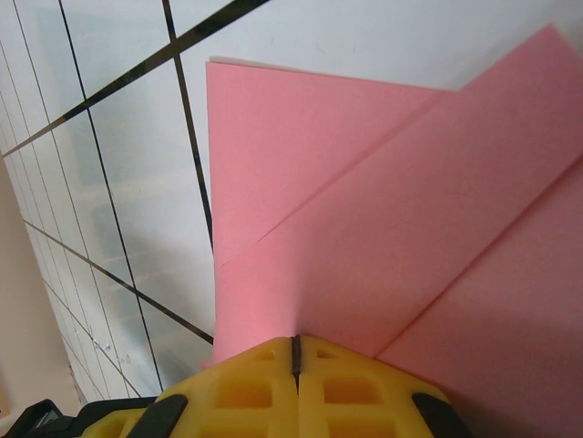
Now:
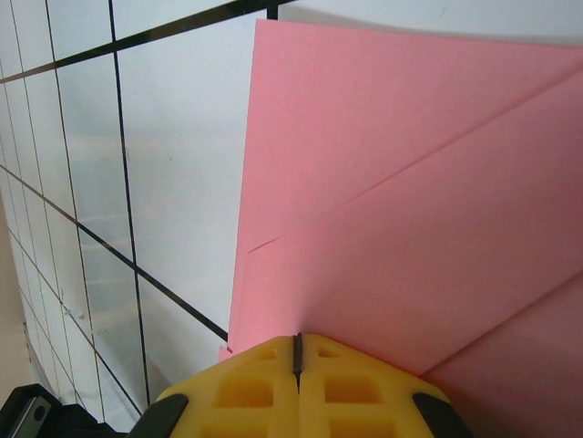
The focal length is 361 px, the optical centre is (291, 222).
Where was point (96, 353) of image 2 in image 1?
[124, 379]
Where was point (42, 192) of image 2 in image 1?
[61, 240]
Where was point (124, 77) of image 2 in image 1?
[97, 128]
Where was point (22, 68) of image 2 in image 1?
[28, 134]
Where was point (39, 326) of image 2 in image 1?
[81, 365]
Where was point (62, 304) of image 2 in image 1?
[92, 339]
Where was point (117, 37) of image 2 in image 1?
[87, 95]
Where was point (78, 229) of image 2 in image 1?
[92, 268]
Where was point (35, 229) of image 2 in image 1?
[62, 275]
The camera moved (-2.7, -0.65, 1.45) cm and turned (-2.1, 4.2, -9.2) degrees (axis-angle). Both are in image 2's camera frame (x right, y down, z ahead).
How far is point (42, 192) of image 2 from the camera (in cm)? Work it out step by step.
Same point in image 1: (61, 240)
Lens distortion: small
Corrected for the turn = (61, 240) rotated by (2.1, -4.2, 9.2) degrees = (23, 186)
Parallax in x = 23 - 42 = -19 px
Pixels from centre = 23 - 291 = -268 px
Depth = (focal length * move right - pixels from centre * move ahead) / parallax = (361 * (-2.7) - (-268) * 1.45) / (-19) = (-974.7 - (-388.6)) / (-19) = -586.1 / (-19) = 30.8 cm
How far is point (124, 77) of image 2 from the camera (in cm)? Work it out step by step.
Same point in image 1: (97, 128)
Lens distortion: small
Corrected for the turn = (97, 128) rotated by (2.1, -4.2, 9.2) degrees = (79, 76)
Parallax in x = 79 - 124 = -45 px
Pixels from centre = 79 - 291 = -212 px
Depth = (focal length * move right - pixels from centre * move ahead) / parallax = (361 * (-2.7) - (-212) * 1.45) / (-45) = (-974.7 - (-307.4)) / (-45) = -667.3 / (-45) = 14.8 cm
